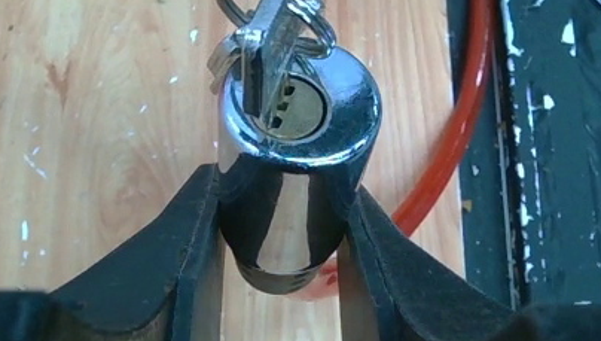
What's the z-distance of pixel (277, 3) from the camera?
8.6 cm
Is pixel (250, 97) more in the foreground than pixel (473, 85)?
Yes
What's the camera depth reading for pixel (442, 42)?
34.5 cm
